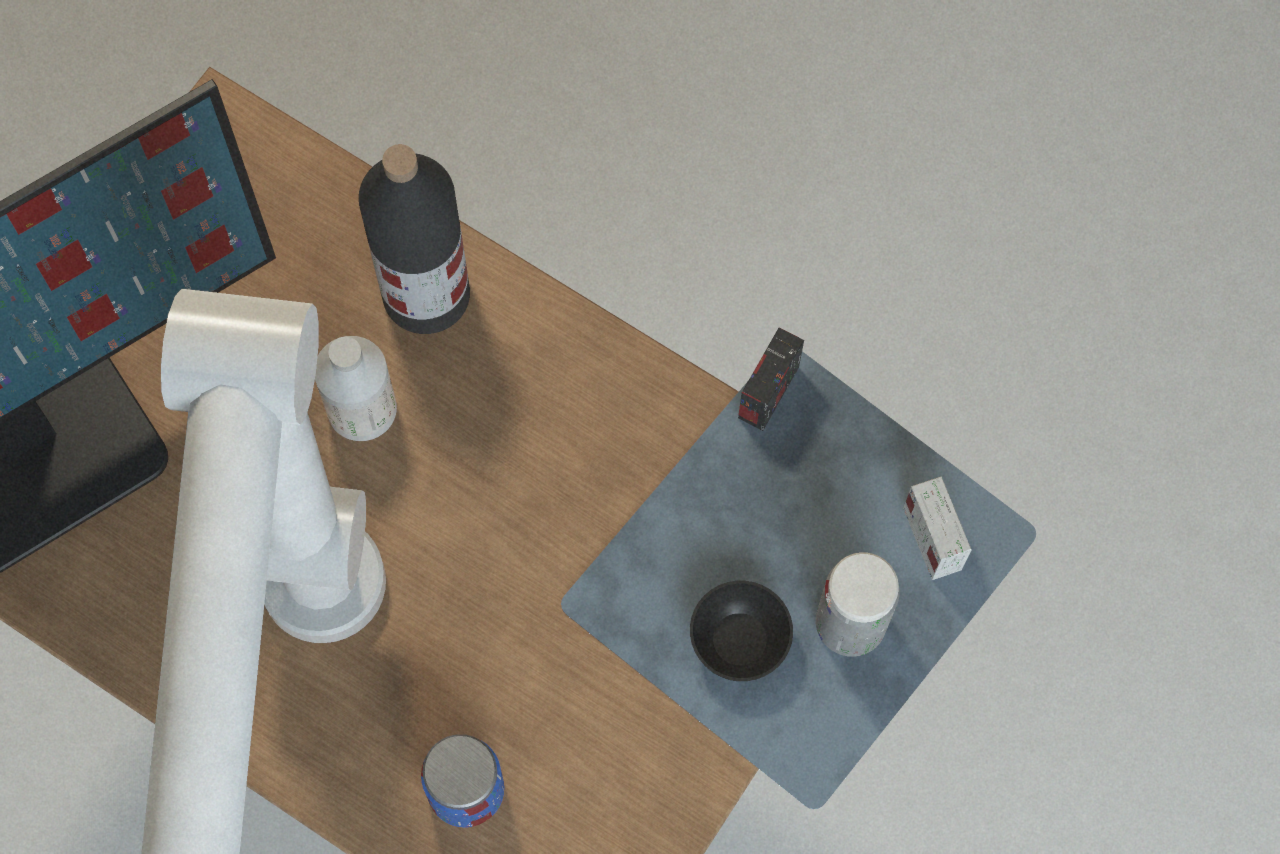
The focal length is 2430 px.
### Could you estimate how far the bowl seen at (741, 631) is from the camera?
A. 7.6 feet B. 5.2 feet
A. 7.6 feet

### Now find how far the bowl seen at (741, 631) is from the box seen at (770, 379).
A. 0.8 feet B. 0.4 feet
A. 0.8 feet

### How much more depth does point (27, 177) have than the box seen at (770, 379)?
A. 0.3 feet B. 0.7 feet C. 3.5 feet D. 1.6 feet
C. 3.5 feet

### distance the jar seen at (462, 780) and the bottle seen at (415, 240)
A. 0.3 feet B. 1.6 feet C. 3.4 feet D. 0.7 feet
B. 1.6 feet

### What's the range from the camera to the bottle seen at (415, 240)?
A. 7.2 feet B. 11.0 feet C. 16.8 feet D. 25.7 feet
A. 7.2 feet

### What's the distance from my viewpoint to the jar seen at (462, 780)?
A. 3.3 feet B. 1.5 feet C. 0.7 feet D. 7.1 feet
D. 7.1 feet

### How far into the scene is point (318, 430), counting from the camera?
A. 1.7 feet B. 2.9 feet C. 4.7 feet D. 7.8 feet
D. 7.8 feet

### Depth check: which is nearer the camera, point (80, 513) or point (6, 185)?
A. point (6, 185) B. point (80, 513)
B. point (80, 513)

